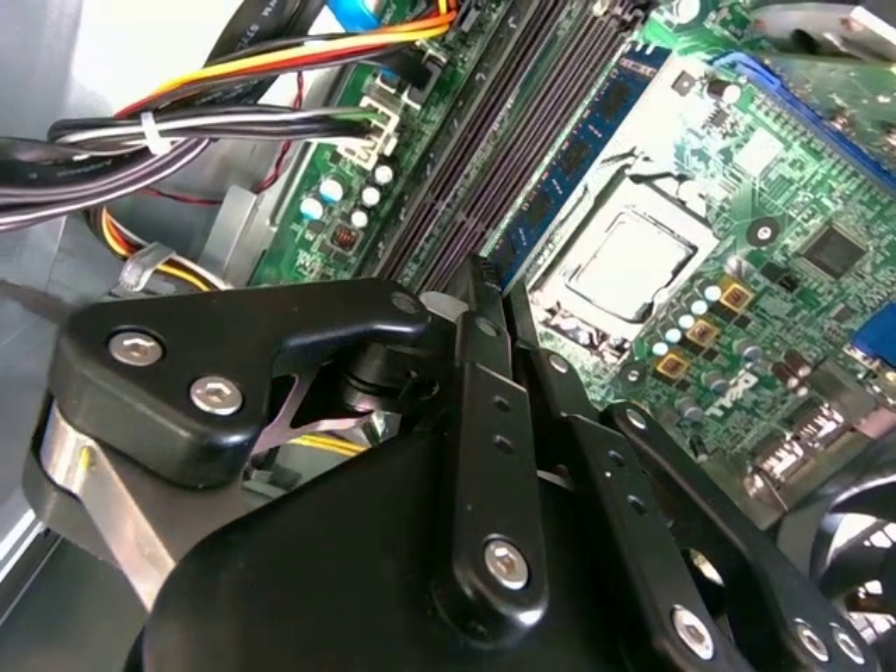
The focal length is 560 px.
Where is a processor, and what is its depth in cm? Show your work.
Pixel: (630, 259)
Edge pixels: (598, 307), (663, 226)
Size in pixels = sqrt((663 - 598)**2 + (307 - 226)**2) = 104 px
True size ~ 3.7 cm
Distance from the camera = focal length * true size / size in pixels = 560 * 3.7 / 104 = 19.9 cm
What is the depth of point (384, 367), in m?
0.111
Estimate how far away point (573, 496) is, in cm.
9.3
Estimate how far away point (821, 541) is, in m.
0.198
